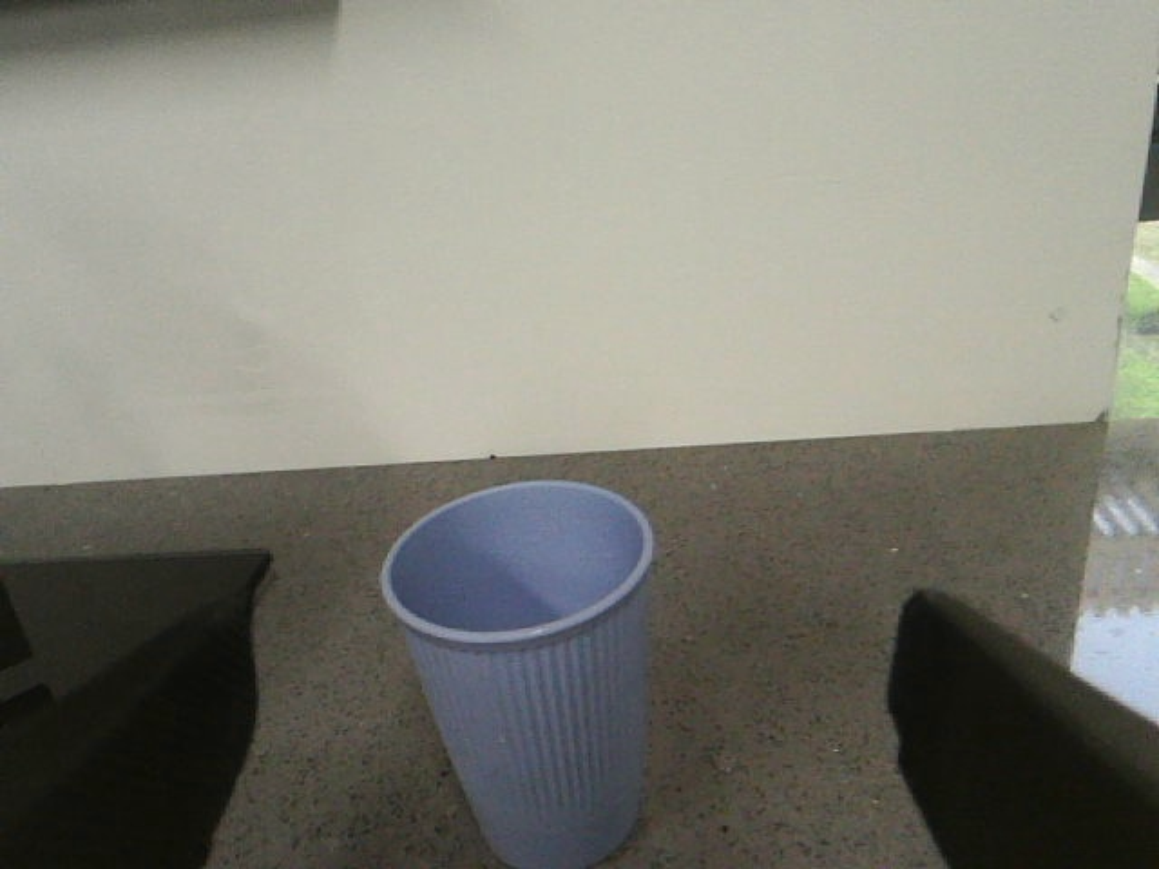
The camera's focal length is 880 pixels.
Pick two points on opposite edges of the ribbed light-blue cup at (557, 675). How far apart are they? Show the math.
Physical size ≈ 6.8 cm
Edges: (419, 675), (645, 675)
Size in pixels = 645 − 419 = 226 px
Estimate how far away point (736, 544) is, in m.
0.451
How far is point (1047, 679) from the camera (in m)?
0.088
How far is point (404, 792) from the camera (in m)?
0.330
